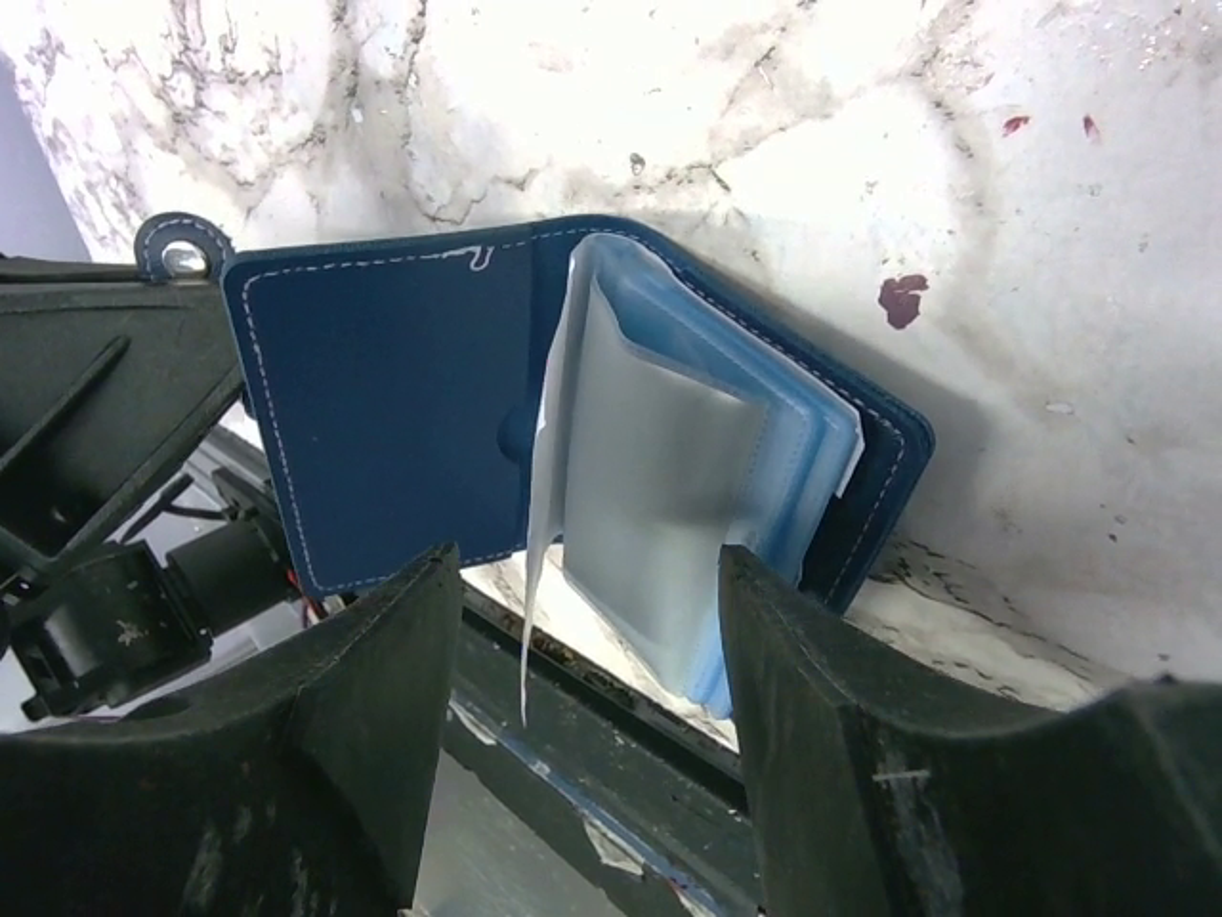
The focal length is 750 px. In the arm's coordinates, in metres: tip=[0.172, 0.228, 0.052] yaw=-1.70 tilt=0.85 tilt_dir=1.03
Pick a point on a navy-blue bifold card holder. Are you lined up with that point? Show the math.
Navy-blue bifold card holder: pixel (396, 354)
Where the gripper would land if lowered vertically: (651, 522)
Error right in the picture ~ -0.046 m
Error up in the picture ~ 0.034 m
Picture right, in the arm's axes = (cos(yaw), sin(yaw)) = (cos(-1.70), sin(-1.70)) = (-0.129, -0.992)
Picture up, in the arm's axes = (-sin(yaw), cos(yaw)) = (0.992, -0.129)
Move = error right * picture right + error up * picture up = -0.046 * (-0.129, -0.992) + 0.034 * (0.992, -0.129) = (0.040, 0.041) m
Target = tip + move = (0.172, 0.228) + (0.040, 0.041) = (0.212, 0.269) m
Distance to move = sqrt(0.040**2 + 0.041**2) = 0.057 m
Lined up (within 0.02 m)? 0.057 >= 0.02, so no
